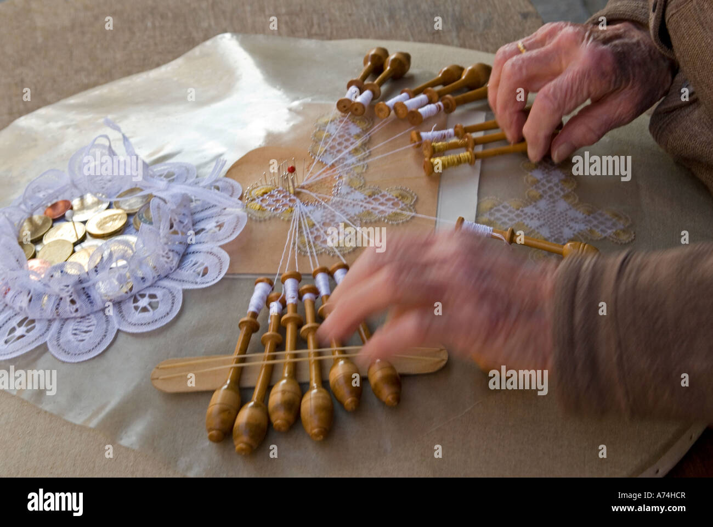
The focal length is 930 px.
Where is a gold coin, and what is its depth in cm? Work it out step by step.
Position in the image: (66, 232)
Edge pixels: (42, 237), (85, 229)
Span in the image = √((85 - 42)² + (237 - 229)²) = 44 px
Physical span ≈ 2.6 cm
Depth = focal length × physical span / span in the image = 930 × 2.6 / 44 = 55.0 cm
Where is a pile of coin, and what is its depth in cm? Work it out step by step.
Position in the image: (80, 228)
Edge pixels: (22, 248), (149, 203)
Span in the image = √((149 - 22)² + (248 - 203)²) = 135 px
Physical span ≈ 8.0 cm
Depth = focal length × physical span / span in the image = 930 × 8.0 / 135 = 55.1 cm
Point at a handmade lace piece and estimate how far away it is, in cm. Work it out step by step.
Position in the image: (333, 190)
Edge pixels: (253, 217), (406, 187)
Span in the image = √((406 - 253)² + (217 - 187)²) = 156 px
Physical span ≈ 9.5 cm
Depth = focal length × physical span / span in the image = 930 × 9.5 / 156 = 56.6 cm
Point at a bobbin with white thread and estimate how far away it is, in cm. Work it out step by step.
Position in the image: (231, 386)
Edge pixels: (213, 441), (265, 276)
Span in the image = √((265 - 213)² + (441 - 276)²) = 173 px
Physical span ≈ 8.5 cm
Depth = focal length × physical span / span in the image = 930 × 8.5 / 173 = 45.7 cm
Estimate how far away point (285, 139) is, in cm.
61.3
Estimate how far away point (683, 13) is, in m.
0.520
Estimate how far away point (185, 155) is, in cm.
60.8
